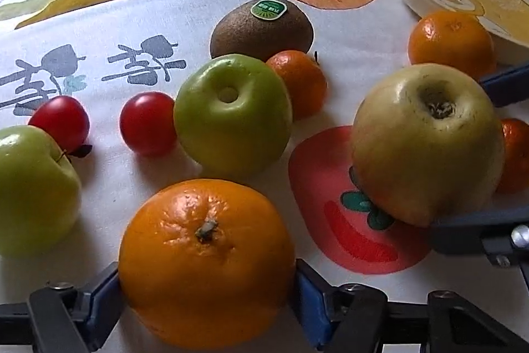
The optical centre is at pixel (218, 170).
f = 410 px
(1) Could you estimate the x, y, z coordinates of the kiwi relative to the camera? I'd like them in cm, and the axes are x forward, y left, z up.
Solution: [21.5, -3.0, 8.1]
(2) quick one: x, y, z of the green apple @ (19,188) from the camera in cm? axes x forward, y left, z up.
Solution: [14.7, 7.2, -0.4]
